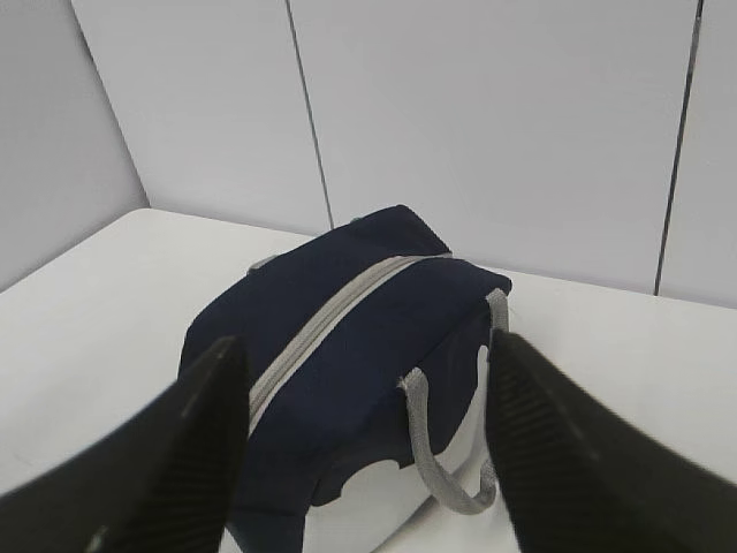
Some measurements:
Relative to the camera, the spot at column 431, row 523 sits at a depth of 424mm.
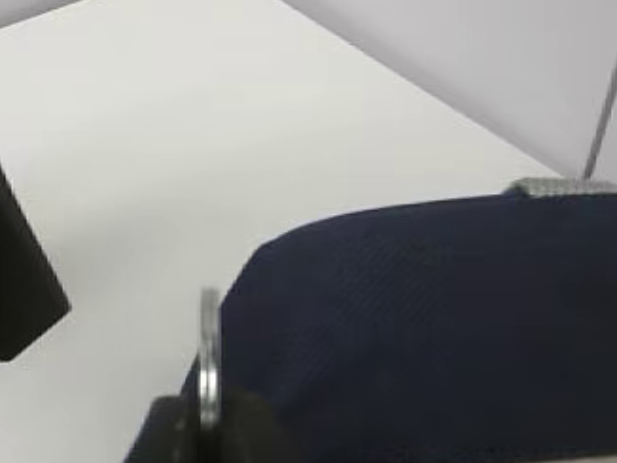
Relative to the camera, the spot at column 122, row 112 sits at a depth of 655mm.
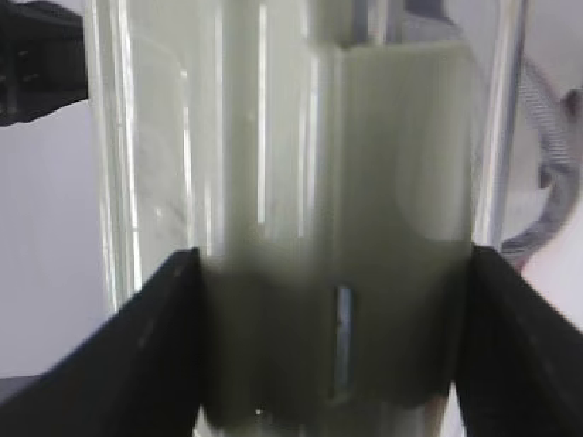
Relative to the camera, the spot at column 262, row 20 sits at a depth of 87mm.
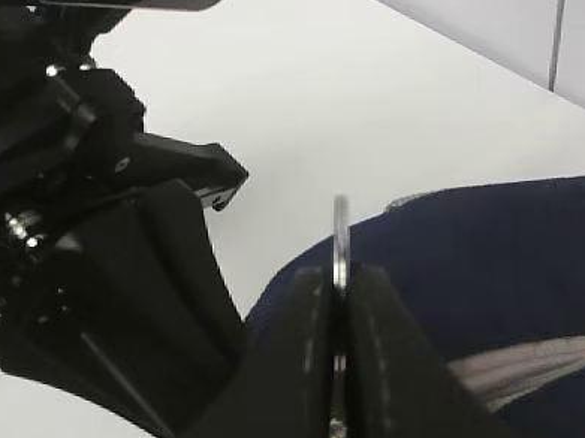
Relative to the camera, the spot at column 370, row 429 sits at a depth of 75mm.
